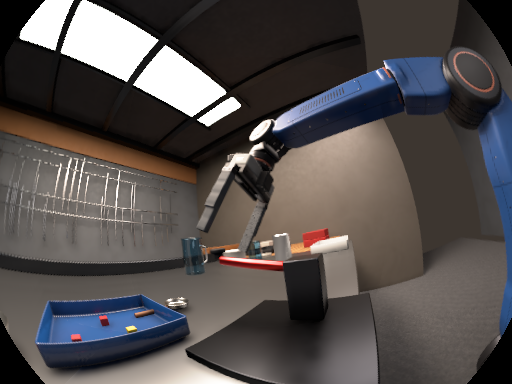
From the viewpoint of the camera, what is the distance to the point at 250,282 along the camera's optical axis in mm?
594

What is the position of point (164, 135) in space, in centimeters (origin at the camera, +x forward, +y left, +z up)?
(256.8, 157.8, 97.4)

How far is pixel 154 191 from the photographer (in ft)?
8.959

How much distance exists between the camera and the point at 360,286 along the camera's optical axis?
1.763m

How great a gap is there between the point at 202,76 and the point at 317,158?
74.83 inches

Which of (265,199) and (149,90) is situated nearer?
(265,199)

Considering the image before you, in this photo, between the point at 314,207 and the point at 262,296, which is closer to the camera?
the point at 262,296

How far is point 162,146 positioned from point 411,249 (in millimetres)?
4221

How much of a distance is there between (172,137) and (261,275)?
2681 mm

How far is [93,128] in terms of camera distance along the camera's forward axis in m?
1.666

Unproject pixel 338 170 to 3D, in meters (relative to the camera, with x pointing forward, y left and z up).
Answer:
(2.204, -1.153, 0.301)

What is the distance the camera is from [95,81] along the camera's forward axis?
1.096 m

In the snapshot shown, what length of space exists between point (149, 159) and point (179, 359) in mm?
3286

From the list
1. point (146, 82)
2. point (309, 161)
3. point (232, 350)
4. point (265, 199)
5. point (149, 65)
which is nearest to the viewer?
point (232, 350)

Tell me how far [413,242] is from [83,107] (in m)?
4.842

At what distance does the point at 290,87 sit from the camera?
79.62 inches

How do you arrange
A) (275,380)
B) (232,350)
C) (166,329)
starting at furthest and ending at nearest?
1. (166,329)
2. (232,350)
3. (275,380)

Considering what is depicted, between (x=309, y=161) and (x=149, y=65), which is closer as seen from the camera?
(x=149, y=65)

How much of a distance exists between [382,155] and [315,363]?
2541 millimetres

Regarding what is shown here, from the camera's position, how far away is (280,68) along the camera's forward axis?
1.620 m

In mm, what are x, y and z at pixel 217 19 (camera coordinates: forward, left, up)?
(985, 356, 1593)

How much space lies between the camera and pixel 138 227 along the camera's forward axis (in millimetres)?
2287

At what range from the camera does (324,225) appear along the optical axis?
219.3 centimetres
